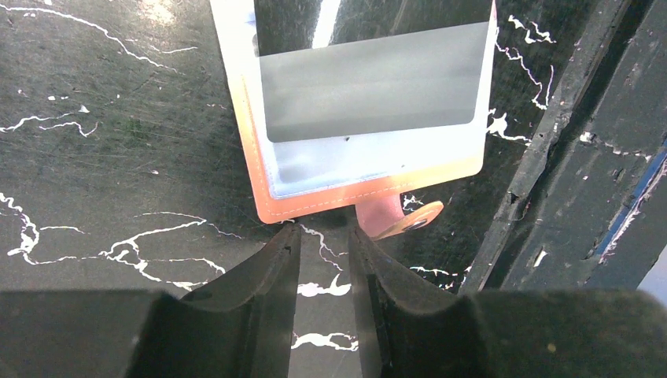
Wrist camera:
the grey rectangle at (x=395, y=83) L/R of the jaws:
Right.
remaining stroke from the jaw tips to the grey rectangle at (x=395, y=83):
1.3in.
